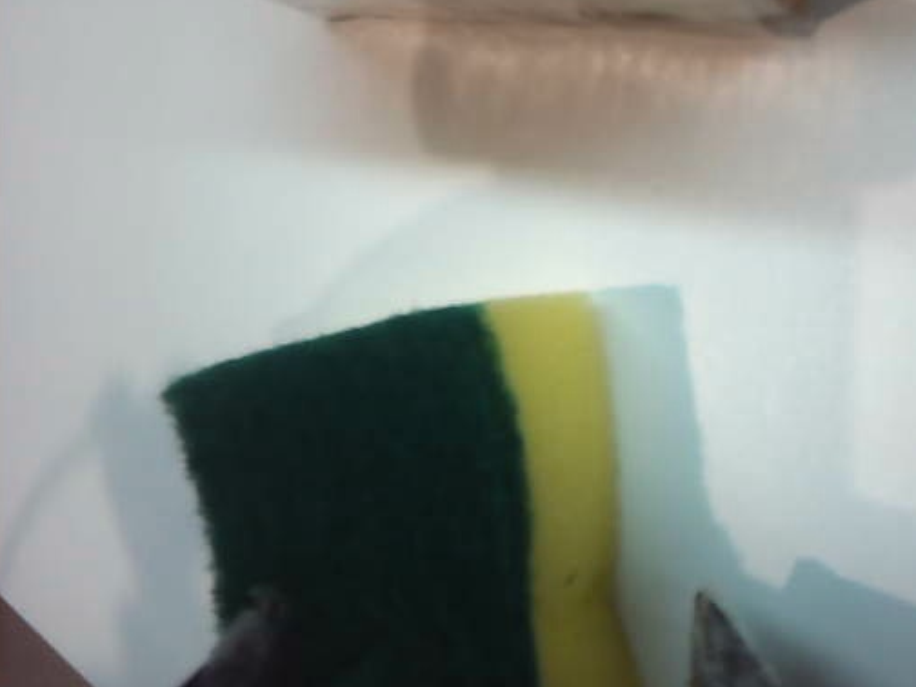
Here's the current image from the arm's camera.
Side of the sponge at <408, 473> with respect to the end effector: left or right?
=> left
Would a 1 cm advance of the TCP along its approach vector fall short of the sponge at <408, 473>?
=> yep
